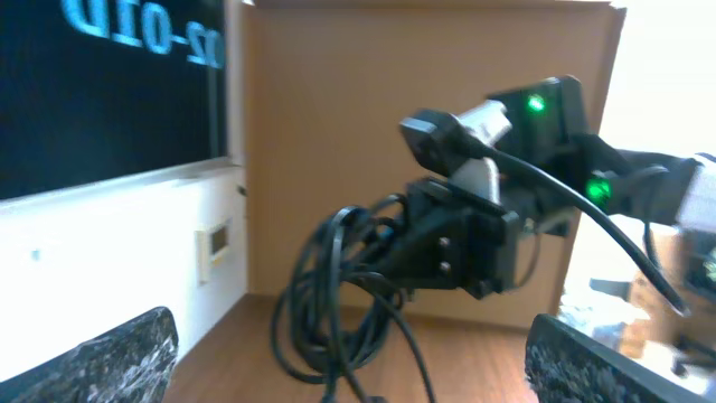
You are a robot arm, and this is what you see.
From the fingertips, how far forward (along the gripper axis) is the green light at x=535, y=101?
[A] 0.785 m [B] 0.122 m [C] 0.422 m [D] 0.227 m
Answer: D
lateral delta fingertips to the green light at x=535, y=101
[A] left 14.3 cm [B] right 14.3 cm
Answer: B
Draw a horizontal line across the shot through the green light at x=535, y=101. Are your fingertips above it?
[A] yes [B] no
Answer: B
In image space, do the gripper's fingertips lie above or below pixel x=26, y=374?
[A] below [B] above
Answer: B
